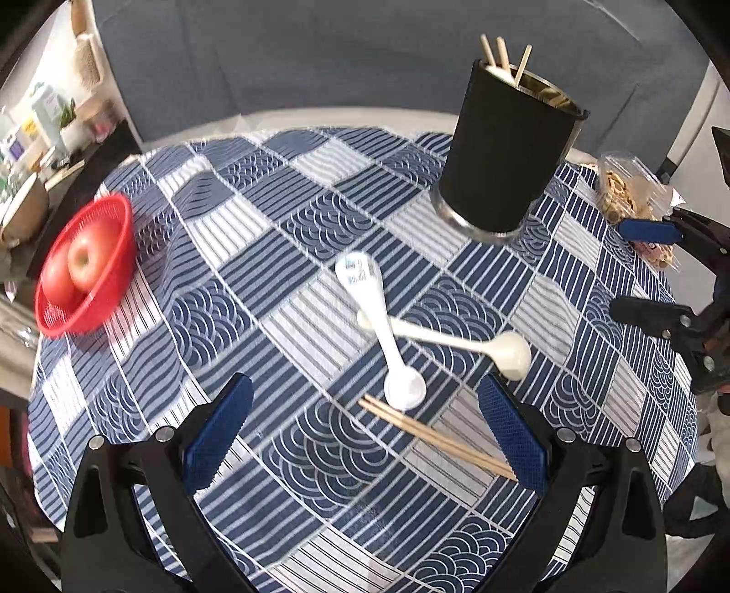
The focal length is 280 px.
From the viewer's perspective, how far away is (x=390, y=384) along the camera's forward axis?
0.195m

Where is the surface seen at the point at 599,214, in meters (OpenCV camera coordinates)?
(0.366, -0.129, 0.310)

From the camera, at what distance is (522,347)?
0.207 metres

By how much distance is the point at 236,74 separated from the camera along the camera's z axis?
299 mm

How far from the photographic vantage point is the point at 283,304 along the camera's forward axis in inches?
8.93

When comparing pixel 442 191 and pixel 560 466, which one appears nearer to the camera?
pixel 560 466

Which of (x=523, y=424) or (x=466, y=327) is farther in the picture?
(x=466, y=327)

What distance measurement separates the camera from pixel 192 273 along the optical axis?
236 mm

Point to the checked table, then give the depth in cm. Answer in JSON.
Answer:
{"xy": [283, 255], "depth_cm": 24.9}

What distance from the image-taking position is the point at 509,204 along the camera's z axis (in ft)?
0.732

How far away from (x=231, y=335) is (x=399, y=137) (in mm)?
328

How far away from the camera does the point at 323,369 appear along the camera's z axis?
204 mm

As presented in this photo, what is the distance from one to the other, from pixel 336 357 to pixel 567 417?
215mm

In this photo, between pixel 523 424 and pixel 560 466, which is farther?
pixel 523 424

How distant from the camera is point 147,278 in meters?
0.230

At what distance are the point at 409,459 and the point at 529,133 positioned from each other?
0.838ft

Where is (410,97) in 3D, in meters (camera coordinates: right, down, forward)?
(0.072, -0.314, 0.358)

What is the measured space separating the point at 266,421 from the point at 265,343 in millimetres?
62
